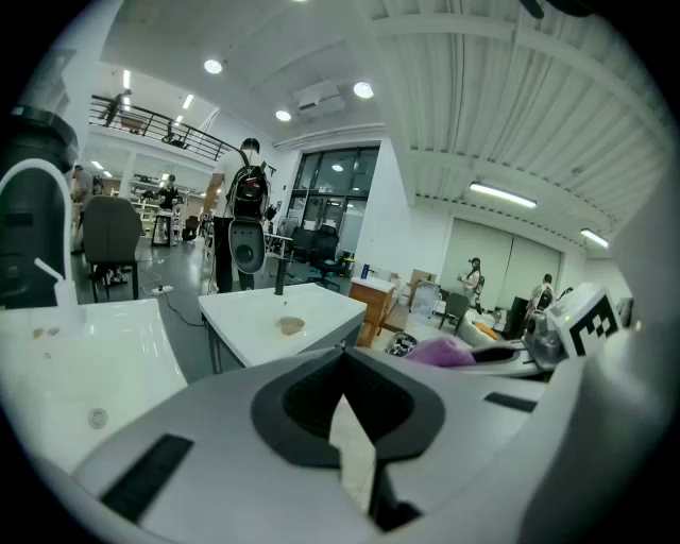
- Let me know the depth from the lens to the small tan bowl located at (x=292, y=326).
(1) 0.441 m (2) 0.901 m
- 1
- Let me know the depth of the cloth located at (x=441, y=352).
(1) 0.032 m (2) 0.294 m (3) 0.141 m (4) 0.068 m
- 3
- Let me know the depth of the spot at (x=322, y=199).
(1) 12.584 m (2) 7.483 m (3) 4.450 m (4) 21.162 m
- 3
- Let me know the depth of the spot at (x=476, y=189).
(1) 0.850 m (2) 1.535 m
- 2
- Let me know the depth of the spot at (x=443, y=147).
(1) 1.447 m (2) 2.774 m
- 1
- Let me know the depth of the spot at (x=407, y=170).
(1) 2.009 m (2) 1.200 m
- 1
